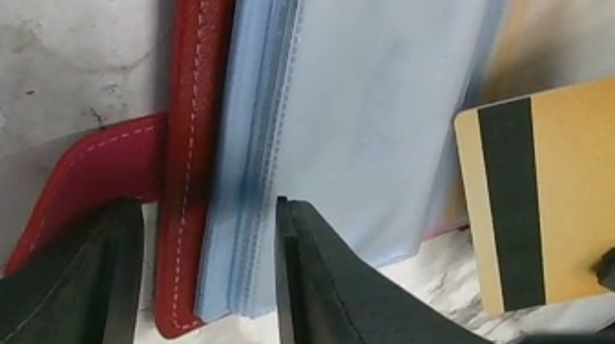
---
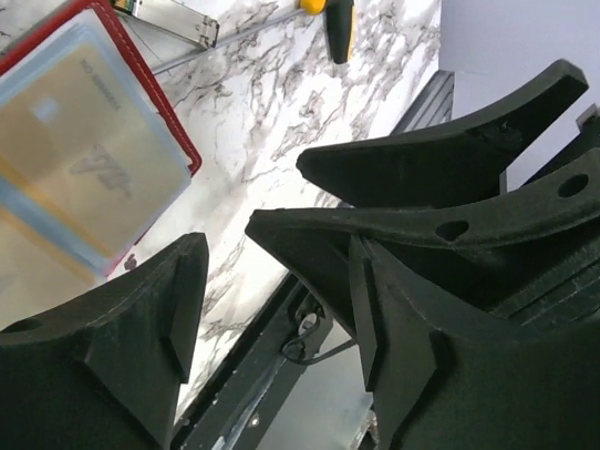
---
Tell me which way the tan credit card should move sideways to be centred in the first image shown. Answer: Left.
